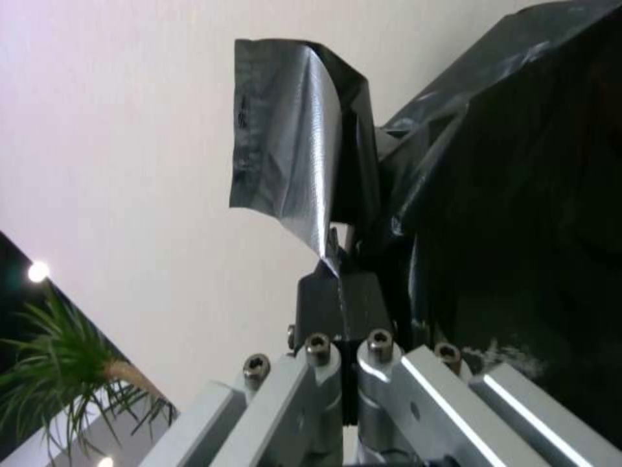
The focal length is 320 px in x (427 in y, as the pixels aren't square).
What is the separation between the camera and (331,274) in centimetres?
13.4

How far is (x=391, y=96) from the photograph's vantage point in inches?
11.20

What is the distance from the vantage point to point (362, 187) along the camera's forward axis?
143 mm

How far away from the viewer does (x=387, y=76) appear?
0.280 metres

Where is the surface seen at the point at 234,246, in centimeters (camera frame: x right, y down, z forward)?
(-11.1, 1.2, 45.4)

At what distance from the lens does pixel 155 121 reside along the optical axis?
1.519 feet

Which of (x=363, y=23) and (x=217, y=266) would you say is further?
(x=217, y=266)

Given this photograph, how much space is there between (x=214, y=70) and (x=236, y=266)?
20.4 cm

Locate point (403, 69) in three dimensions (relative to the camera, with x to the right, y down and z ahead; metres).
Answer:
(0.079, -0.108, 0.272)

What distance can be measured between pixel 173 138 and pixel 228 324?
0.772ft

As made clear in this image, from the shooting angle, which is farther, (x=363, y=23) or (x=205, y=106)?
(x=205, y=106)

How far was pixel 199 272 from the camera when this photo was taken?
1.706 feet

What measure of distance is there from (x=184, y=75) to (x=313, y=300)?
1.216 ft

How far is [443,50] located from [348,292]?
0.674 feet

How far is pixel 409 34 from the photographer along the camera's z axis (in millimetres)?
261

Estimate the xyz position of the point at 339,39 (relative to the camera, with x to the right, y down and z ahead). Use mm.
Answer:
(26, -136, 290)

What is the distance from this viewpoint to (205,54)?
14.83 inches

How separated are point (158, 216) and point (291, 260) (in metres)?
0.276

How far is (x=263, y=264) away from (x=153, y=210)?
237mm

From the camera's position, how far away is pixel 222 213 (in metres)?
0.447
